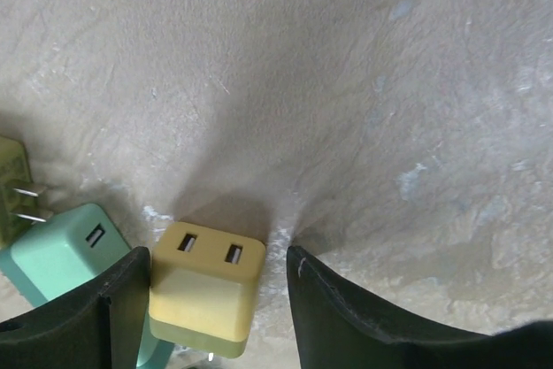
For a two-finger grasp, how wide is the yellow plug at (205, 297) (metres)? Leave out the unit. 0.039
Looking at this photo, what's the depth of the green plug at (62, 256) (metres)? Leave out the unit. 0.146
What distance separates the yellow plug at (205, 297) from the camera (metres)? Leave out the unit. 0.137
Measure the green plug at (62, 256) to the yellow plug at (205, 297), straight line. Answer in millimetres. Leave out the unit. 58
